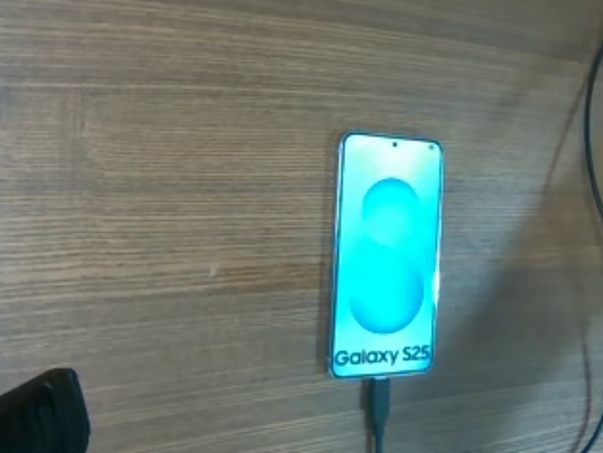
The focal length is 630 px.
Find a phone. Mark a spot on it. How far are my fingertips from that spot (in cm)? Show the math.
Where the fingertips would meet: at (388, 401), depth ≈ 9.5 cm
Phone: at (390, 168), depth ≈ 38.3 cm
Forward = object depth - fingertip depth = 38.3 - 9.5 = 28.8 cm
Right of the fingertips ≈ -0.2 cm
Down from the fingertips ≈ -4.1 cm
Distance = sqrt(forward^2 + right^2 + down^2) = sqrt(28.8^2 + (-0.2)^2 + (-4.1)^2) = 29.1 cm
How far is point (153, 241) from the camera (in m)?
0.327
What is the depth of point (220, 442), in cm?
34.1
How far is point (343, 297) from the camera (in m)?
0.369
